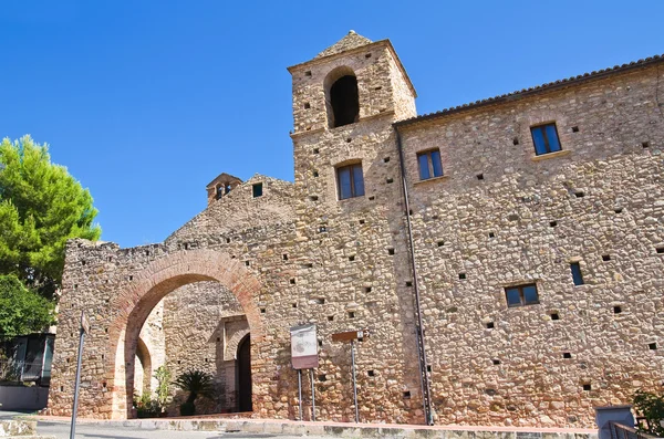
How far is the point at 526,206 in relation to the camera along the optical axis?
41.3 feet

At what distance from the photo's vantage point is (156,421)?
12.7 meters

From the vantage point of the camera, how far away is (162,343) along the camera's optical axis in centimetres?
2030

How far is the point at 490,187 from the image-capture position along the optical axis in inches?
511

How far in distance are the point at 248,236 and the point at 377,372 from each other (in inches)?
202

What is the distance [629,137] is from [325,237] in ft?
24.4

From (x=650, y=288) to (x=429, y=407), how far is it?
521 cm

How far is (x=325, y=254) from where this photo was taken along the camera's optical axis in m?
14.1

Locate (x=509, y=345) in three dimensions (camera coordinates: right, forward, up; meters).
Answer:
(3.84, 11.83, -2.73)

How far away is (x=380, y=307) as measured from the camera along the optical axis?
13086 millimetres

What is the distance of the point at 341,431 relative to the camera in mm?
10602

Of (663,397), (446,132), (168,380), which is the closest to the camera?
(663,397)

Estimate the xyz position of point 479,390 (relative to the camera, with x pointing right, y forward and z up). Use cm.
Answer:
(320, 1184, -371)

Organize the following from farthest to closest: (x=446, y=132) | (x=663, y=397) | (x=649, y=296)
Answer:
(x=446, y=132), (x=649, y=296), (x=663, y=397)

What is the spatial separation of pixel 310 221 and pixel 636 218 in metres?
7.64

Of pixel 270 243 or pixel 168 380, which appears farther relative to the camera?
pixel 168 380

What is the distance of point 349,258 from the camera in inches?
544

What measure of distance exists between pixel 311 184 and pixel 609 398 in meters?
8.55

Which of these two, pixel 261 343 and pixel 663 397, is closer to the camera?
pixel 663 397

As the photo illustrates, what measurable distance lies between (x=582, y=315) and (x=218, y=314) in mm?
12769

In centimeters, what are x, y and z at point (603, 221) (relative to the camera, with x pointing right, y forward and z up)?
(593, 1194, -5)

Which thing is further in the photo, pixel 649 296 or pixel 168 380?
pixel 168 380

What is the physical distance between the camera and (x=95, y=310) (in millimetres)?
15680
